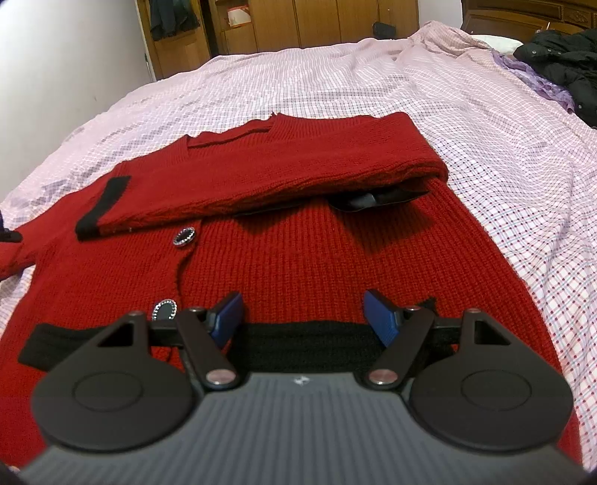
the black hem at <310, 343> depth from viewpoint (metres)	0.132
the red cardigan at <317, 261>/pixel <296, 224> farther from lens	pixel <296, 224>
Distance (the black hem at <310, 343>, the bed at <504, 157>) (metres)	0.302
